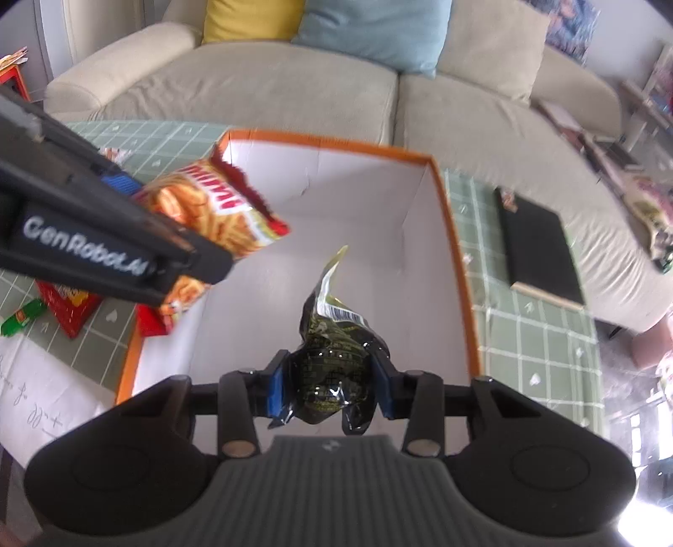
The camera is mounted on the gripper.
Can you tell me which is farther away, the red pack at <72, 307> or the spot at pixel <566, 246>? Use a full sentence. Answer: For the red pack at <72, 307> versus the spot at pixel <566, 246>, the deeper object is the spot at pixel <566, 246>.
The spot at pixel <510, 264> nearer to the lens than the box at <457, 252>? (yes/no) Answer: no
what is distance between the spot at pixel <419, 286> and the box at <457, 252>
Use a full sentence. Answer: Measured point to point, the spot at pixel <419, 286> and the box at <457, 252> are 7.2 centimeters apart.
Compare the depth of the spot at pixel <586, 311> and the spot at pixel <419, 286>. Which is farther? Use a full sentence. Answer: Seen from the camera, of the spot at pixel <586, 311> and the spot at pixel <419, 286> the further one is the spot at pixel <586, 311>.
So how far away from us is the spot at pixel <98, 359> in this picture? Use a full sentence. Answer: The depth of the spot at pixel <98, 359> is 24.7 centimeters.
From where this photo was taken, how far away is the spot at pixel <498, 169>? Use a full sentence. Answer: From the viewpoint of this photo, the spot at pixel <498, 169> is 51.7 centimeters away.
